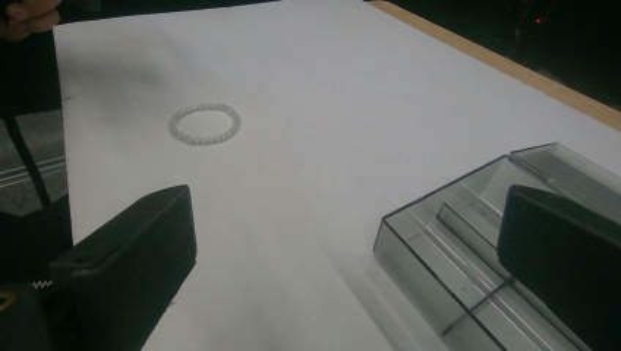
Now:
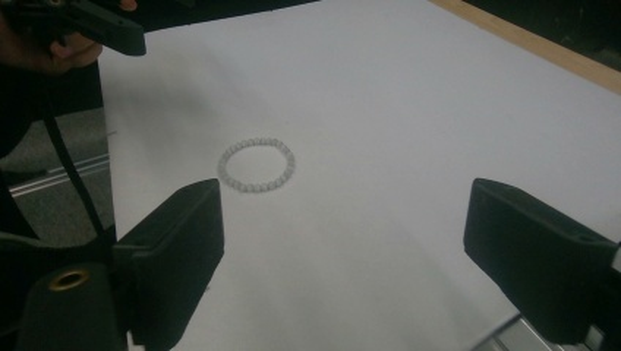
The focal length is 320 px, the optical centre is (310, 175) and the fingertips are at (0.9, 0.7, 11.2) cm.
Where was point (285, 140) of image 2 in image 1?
[232, 105]
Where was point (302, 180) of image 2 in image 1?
[246, 136]
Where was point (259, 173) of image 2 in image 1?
[207, 129]
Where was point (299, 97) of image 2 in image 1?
[249, 74]
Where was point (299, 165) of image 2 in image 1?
[244, 125]
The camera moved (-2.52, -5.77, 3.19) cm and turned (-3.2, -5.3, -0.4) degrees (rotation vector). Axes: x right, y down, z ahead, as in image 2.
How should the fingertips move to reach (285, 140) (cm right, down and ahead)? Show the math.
Same point in image 1: (232, 105)
Lens distortion: small
Corrected for the turn = (232, 105) rotated by (3.2, 5.3, 0.4) degrees = (262, 87)
Shift in y = 87 - 140 = -53 px
Pixels from centre = 87 - 175 = -88 px
Depth = (focal length * move down - pixels from centre * move ahead) / shift = (320 * (-5.77) - (-88) * 3.19) / (-53) = (-1846.4 - (-280.72)) / (-53) = -1565.68 / (-53) = 29.5 cm
Right of the camera = (x - centre x) * depth / focal length = (285 - 310) * 29.5 / 320 = -2.3 cm
Down from the camera = (y - centre y) * depth / focal length = (140 - 175) * 29.5 / 320 = -3.2 cm
Offset = (right, down, depth) - fingertips = (-2.3, -3.2, 29.5) - (0.9, 0.7, 11.2) = (-3.2, -3.9, 18.3) cm
Would closing now pinch that exact spot? no
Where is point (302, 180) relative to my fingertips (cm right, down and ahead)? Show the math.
Same point in image 1: (246, 136)
Lens distortion: small
Corrected for the turn = (246, 136) rotated by (3.2, 5.3, 0.4) degrees = (276, 118)
Shift in y = 118 - 180 = -62 px
Pixels from centre = 118 - 175 = -57 px
Depth = (focal length * move down - pixels from centre * move ahead) / shift = (320 * (-5.77) - (-57) * 3.19) / (-62) = (-1846.4 - (-181.83)) / (-62) = -1664.57 / (-62) = 26.8 cm
Right of the camera = (x - centre x) * depth / focal length = (302 - 310) * 26.8 / 320 = -0.7 cm
Down from the camera = (y - centre y) * depth / focal length = (180 - 175) * 26.8 / 320 = 0.4 cm
Offset = (right, down, depth) - fingertips = (-0.7, 0.4, 26.8) - (0.9, 0.7, 11.2) = (-1.6, -0.3, 15.6) cm
Would closing now pinch that exact spot? no
